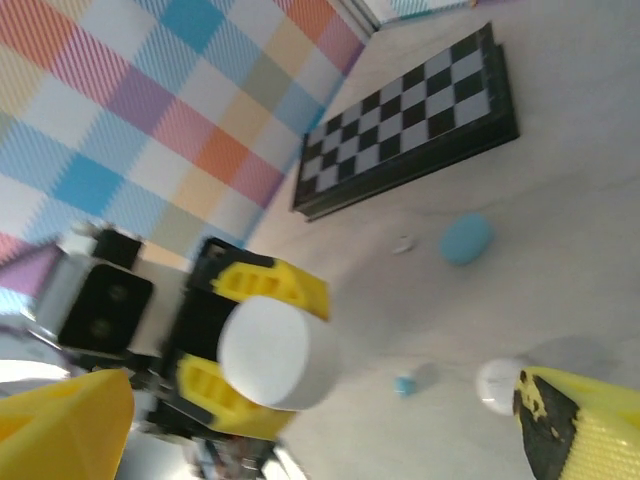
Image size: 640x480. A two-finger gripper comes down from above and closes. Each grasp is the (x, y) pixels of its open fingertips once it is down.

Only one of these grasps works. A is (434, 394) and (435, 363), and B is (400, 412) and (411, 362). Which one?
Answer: B

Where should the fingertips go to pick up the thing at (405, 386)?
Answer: [[394, 385], [420, 388]]

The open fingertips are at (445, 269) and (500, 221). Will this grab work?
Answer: Yes

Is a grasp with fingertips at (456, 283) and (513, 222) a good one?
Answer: No

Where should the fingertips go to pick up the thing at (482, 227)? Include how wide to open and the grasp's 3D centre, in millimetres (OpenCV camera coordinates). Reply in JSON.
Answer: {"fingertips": [[445, 268], [487, 214]], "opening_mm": 77, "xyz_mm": [172, 0, 445]}

